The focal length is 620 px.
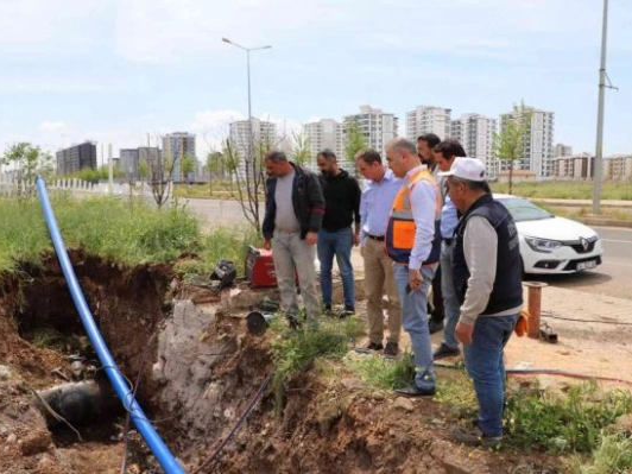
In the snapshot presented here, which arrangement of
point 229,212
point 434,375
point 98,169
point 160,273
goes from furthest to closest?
point 98,169, point 229,212, point 160,273, point 434,375

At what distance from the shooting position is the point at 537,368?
203 inches

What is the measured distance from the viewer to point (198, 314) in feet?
24.1

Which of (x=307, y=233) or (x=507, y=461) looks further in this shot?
(x=307, y=233)

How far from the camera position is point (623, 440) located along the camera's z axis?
3.54m

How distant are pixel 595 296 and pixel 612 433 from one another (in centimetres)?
532

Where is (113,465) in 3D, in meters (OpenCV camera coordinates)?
(-2.13, 2.40, 6.52)

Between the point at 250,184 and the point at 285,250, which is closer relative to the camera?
the point at 285,250

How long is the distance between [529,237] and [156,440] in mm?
6743

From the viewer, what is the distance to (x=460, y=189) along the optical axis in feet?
12.2

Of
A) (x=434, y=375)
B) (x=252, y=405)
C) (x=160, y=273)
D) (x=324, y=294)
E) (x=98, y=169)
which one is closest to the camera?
(x=434, y=375)

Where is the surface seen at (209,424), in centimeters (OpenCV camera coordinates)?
(-112, 197, 649)

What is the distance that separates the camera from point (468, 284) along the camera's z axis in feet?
11.7

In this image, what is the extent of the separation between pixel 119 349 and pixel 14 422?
10.7 ft

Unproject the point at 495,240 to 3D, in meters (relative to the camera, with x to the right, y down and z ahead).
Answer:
(1.02, 0.02, 3.50)

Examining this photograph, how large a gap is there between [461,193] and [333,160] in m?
3.31

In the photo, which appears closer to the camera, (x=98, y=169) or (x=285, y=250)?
(x=285, y=250)

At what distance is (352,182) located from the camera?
22.5ft

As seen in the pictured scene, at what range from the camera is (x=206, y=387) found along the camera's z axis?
6.78 meters

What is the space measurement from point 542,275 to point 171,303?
6.14 metres

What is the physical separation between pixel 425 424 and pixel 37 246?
7.03 meters

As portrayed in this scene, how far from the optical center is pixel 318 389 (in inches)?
199

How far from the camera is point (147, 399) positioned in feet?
26.0
